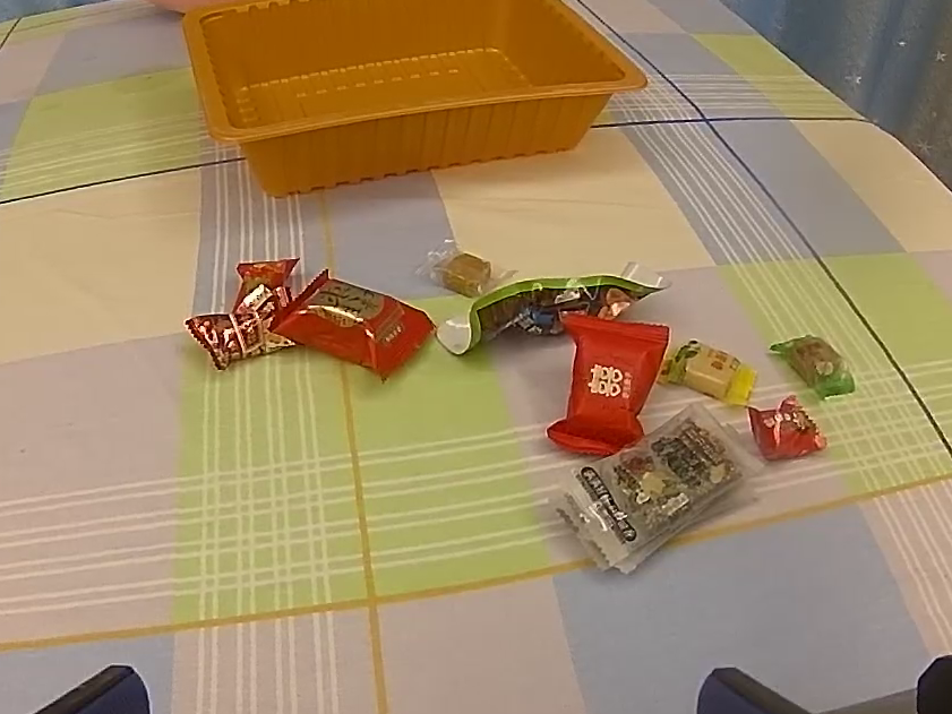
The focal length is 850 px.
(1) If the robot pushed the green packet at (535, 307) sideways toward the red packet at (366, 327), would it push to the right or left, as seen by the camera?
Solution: Left.
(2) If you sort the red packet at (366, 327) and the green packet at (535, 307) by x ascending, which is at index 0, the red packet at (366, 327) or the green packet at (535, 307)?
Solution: The red packet.
